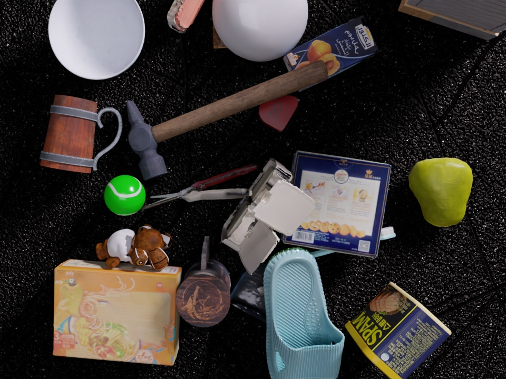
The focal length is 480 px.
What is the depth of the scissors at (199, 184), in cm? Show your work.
Opposite edges: (145, 205), (257, 164)
Real size across the line of sight ≈ 18.3 cm
Size in the image = √((257 - 145)² + (205 - 164)²) = 119 px
Depth = focal length · real size / size in the image = 480 · 18.3 / 119 = 73.8 cm
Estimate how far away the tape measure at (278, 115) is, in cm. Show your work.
Opposite edges: (292, 95), (272, 128)
Real size across the line of sight ≈ 6.1 cm
Size in the image = √((292 - 272)² + (128 - 95)²) = 39 px
Depth = focal length · real size / size in the image = 480 · 6.1 / 39 = 75.1 cm
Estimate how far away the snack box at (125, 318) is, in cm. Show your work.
Opposite edges: (53, 312), (177, 312)
Real size across the line of sight ≈ 20.1 cm
Size in the image = 177 - 53 = 124 px
Depth = focal length · real size / size in the image = 480 · 20.1 / 124 = 77.8 cm
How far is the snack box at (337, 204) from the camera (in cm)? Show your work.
Opposite edges: (292, 181), (387, 195)
Real size across the line of sight ≈ 14.9 cm
Size in the image = √((387 - 292)² + (195 - 181)²) = 96 px
Depth = focal length · real size / size in the image = 480 · 14.9 / 96 = 74.5 cm
